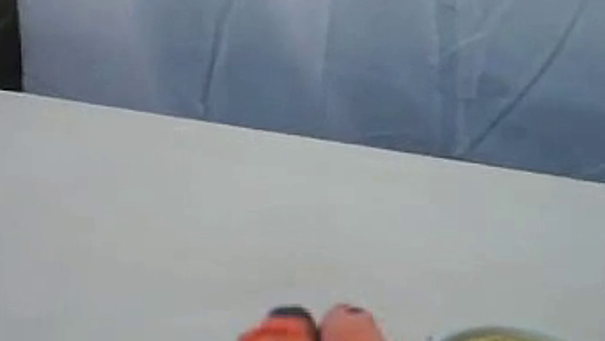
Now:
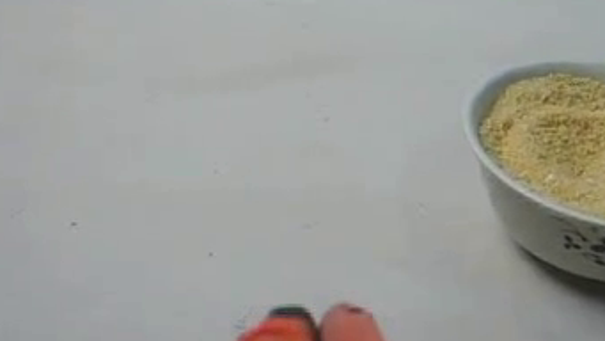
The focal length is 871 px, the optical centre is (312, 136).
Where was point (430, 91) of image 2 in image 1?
[392, 319]
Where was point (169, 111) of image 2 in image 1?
[170, 323]
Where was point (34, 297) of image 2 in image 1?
out of view
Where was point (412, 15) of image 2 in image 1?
[384, 234]
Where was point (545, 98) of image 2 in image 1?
out of view
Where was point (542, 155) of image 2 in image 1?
out of view
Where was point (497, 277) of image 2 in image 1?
out of view
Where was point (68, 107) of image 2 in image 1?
[84, 313]
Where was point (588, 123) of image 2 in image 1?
out of view
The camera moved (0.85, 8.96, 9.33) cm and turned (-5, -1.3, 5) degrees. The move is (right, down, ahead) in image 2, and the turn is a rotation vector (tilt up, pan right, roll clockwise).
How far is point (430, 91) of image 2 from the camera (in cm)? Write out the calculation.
Same point in image 1: (392, 319)
Lens distortion: small
With the camera's turn undone = (392, 319) rotated by (5, 1.3, -5) degrees = (423, 233)
Parallax in y = 233 - 91 = 142 px
Pixels from centre = 233 - 136 = 97 px
Depth = (focal length × move down - pixels from centre × move ahead) / parallax = (871 × 8.96 - 97 × 9.33) / 142 = (7804.16 - 905.01) / 142 = 6899.15 / 142 = 48.6 cm
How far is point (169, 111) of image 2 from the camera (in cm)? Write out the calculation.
Same point in image 1: (170, 323)
Lens distortion: small
With the camera's turn undone = (170, 323) rotated by (5, 1.3, -5) degrees = (205, 255)
Parallax in y = 255 - 111 = 144 px
Pixels from centre = 255 - 136 = 119 px
Depth = (focal length × move down - pixels from centre × move ahead) / parallax = (871 × 8.96 - 119 × 9.33) / 144 = (7804.16 - 1110.27) / 144 = 6693.89 / 144 = 46.5 cm
